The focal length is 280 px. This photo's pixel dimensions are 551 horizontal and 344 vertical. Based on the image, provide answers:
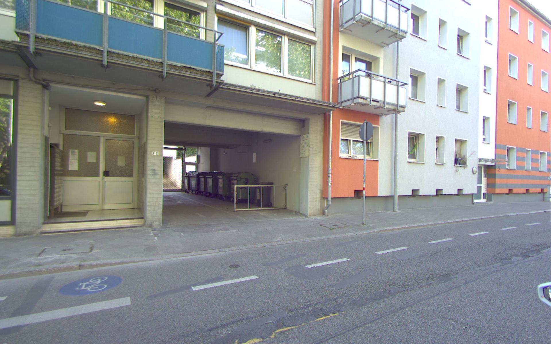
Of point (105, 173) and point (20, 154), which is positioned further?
point (105, 173)

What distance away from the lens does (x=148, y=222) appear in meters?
7.44

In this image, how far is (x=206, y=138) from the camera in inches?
528

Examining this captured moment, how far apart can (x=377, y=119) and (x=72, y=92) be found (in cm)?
1038

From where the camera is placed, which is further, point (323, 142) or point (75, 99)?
point (323, 142)

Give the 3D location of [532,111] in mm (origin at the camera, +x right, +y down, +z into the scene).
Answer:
(17569, -4182, 19492)

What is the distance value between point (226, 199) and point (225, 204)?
232 cm

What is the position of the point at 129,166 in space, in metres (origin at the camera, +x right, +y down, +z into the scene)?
(-4.93, -0.24, 9.40)

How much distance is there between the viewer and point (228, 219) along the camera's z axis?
8.58 meters

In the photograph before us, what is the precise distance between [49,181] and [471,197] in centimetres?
1950

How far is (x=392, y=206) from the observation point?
1189 cm

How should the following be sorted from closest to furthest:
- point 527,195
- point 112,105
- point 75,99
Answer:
point 75,99
point 112,105
point 527,195

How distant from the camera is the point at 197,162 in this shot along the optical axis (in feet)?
70.7

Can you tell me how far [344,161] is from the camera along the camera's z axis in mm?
10711

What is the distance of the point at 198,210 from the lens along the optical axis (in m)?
9.79

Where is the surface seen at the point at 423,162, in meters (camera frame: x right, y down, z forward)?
(6.86, -0.50, 13.28)

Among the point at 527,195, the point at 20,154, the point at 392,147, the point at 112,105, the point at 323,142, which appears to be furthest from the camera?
the point at 527,195

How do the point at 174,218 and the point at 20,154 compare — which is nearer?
the point at 20,154

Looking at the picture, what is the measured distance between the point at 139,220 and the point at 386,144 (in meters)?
9.68

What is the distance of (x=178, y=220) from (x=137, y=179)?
268 centimetres

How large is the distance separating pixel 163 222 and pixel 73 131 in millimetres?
4046

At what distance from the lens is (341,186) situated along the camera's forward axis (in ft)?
35.0

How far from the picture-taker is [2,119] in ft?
29.5
